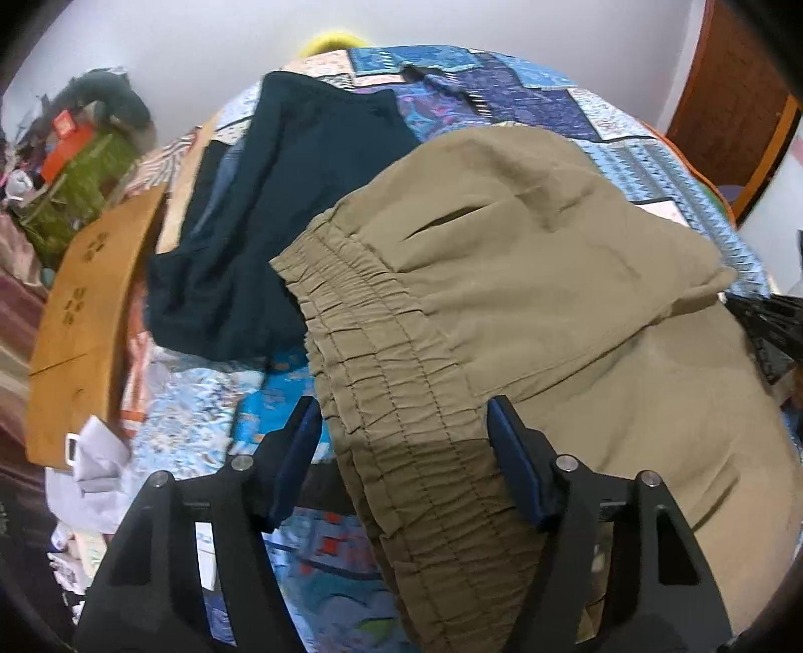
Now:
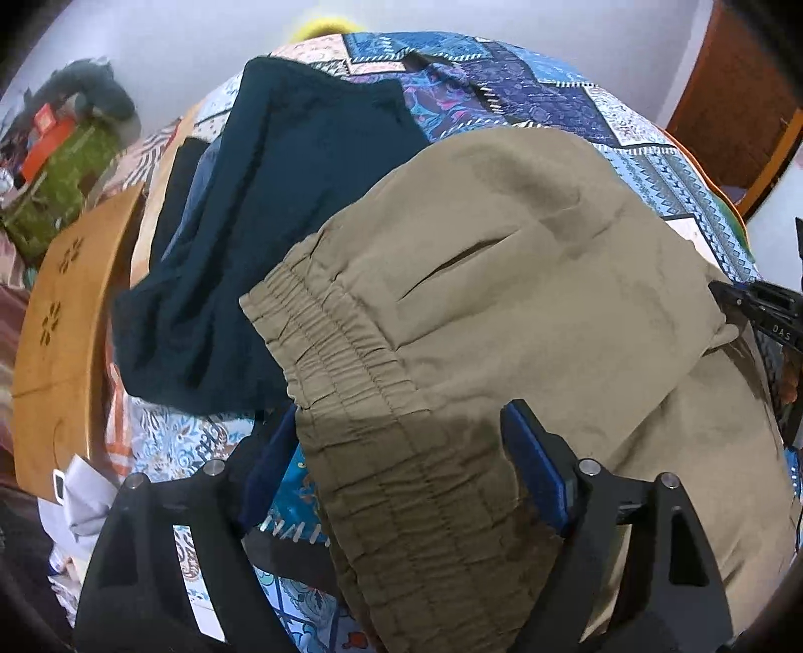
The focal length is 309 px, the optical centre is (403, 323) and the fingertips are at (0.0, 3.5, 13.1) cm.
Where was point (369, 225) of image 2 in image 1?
[376, 200]
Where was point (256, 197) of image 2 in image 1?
[272, 187]
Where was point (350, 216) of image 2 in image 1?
[360, 195]
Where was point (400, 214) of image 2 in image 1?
[400, 192]
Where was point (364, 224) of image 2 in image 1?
[371, 200]
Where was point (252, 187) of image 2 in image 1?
[268, 179]
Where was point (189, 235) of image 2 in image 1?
[215, 215]
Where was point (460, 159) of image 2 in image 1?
[450, 152]
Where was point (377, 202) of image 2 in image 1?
[382, 185]
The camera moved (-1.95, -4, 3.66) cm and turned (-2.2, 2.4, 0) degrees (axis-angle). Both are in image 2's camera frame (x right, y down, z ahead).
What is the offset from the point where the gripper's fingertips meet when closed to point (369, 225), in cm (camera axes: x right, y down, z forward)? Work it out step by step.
In image 1: (376, 200)
Lens distortion: too large to triangulate
Estimated depth ~ 16.2 cm
Right of the camera ~ -1.8 cm
Down from the camera ~ -5.4 cm
From the fingertips = (right, down, depth) - fingertips = (-1.8, -5.4, 16.2) - (0.0, 3.5, 13.1) = (-1.8, -8.9, 3.1) cm
Between the fingers? no
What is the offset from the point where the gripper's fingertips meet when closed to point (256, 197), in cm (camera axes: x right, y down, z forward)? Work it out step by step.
In image 1: (272, 187)
Lens distortion: too large to triangulate
Estimated depth ~ 19.3 cm
Right of the camera ~ -10.7 cm
Down from the camera ~ -9.2 cm
From the fingertips = (right, down, depth) - fingertips = (-10.7, -9.2, 19.3) - (0.0, 3.5, 13.1) = (-10.7, -12.7, 6.2) cm
Between the fingers? no
